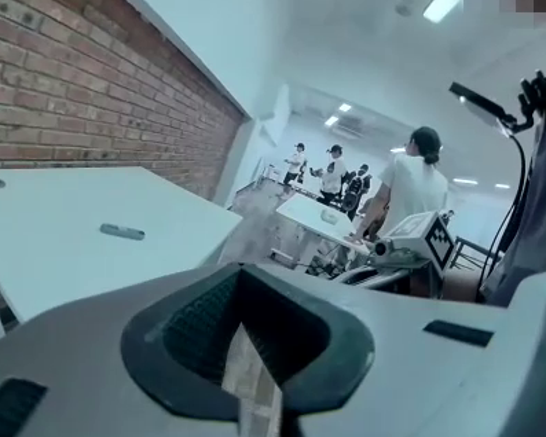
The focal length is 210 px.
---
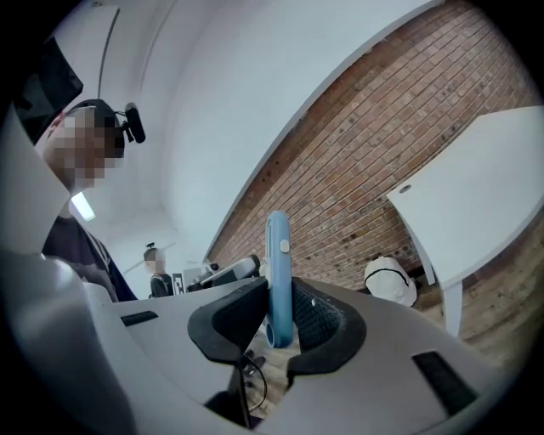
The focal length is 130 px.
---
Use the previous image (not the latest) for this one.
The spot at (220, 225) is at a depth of 0.74 m.
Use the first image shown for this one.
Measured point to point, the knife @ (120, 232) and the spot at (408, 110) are 3.21 m apart.
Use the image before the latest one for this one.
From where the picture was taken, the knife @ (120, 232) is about 0.41 m away.
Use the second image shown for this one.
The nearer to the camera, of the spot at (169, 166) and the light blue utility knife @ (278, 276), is the light blue utility knife @ (278, 276).
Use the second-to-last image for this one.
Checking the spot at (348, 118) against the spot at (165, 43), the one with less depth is the spot at (165, 43).
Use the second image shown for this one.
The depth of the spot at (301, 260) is 1.15 m.
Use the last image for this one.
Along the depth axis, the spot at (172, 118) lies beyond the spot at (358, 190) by 0.44 m.
